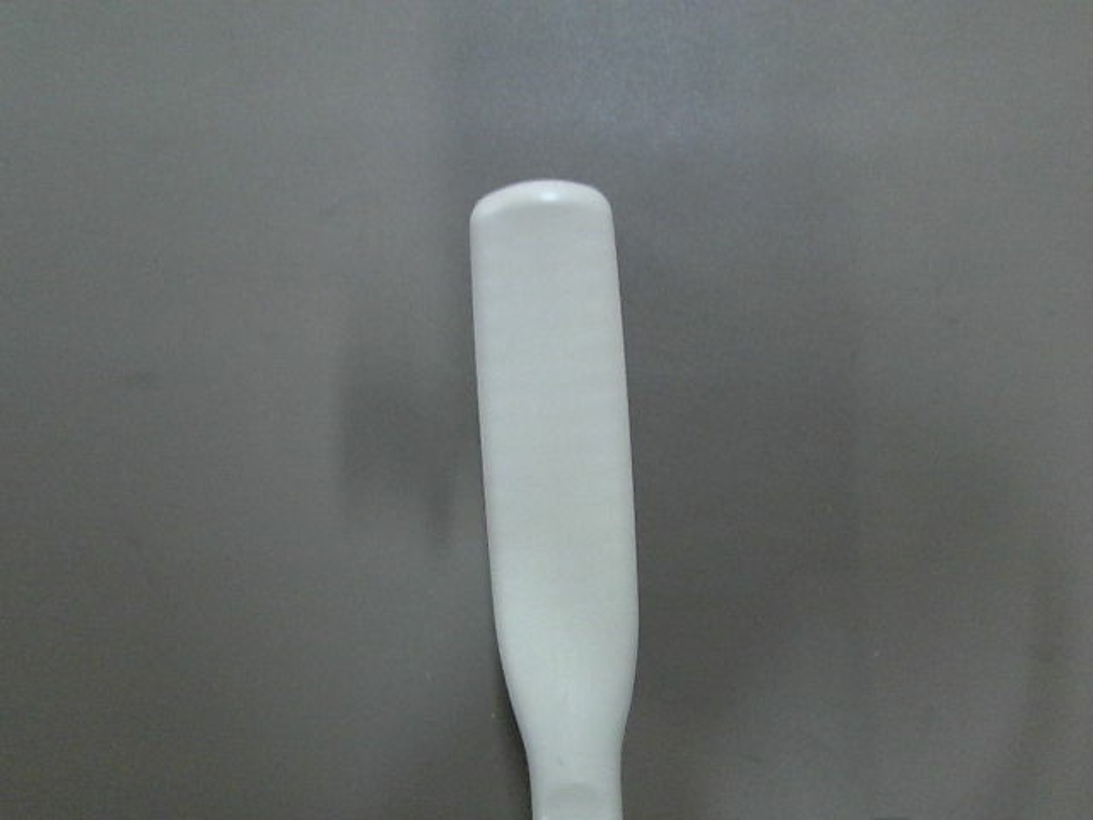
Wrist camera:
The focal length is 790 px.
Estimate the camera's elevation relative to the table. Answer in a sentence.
It's 26.6 cm up.
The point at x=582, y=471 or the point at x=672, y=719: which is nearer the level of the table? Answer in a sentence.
It's the point at x=672, y=719.
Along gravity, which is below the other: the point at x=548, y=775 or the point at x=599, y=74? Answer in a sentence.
The point at x=599, y=74 is lower.
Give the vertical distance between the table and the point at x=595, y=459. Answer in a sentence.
It's 3.5 cm up.
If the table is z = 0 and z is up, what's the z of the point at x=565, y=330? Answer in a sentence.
It's 3.8 cm up.
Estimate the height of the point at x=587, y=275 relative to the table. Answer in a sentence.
It's 3.6 cm up.
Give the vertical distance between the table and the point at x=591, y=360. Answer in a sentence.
Its height is 3.6 cm.
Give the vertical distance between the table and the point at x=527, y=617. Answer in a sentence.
It's 3.2 cm up.
